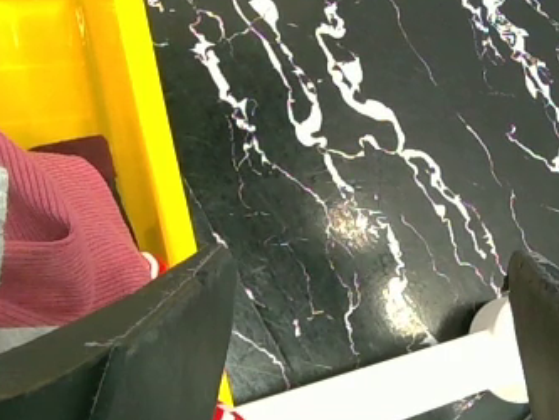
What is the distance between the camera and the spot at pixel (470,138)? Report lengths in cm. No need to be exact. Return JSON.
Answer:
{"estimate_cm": 40}
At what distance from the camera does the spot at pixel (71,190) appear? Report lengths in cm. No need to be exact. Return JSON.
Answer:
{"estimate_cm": 22}
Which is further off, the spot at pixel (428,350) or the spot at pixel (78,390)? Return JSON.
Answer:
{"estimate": "spot at pixel (428,350)"}
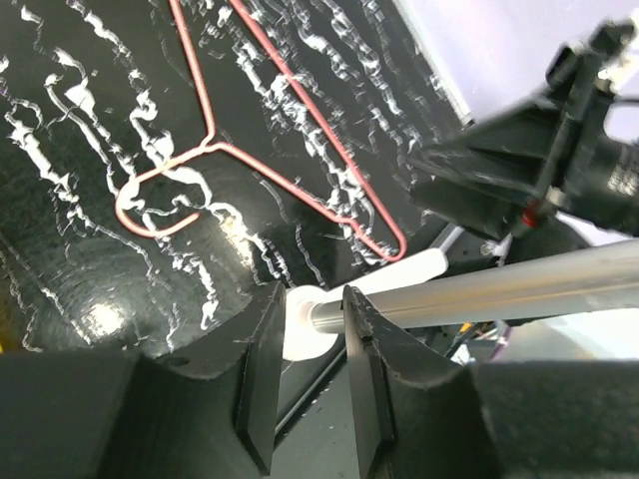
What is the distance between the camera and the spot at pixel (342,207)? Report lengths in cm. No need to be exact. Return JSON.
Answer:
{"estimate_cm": 39}
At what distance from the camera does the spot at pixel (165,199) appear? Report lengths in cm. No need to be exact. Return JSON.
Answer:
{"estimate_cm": 29}
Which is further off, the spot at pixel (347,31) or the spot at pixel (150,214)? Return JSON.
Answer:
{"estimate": "spot at pixel (347,31)"}
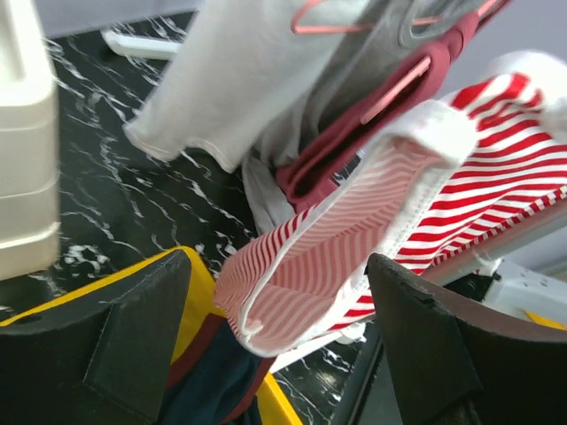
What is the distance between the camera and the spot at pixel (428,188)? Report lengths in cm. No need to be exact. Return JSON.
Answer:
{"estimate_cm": 14}
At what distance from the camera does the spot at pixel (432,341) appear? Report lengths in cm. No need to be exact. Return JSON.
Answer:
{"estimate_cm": 9}
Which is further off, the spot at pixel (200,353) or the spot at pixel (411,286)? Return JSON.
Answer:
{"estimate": "spot at pixel (200,353)"}
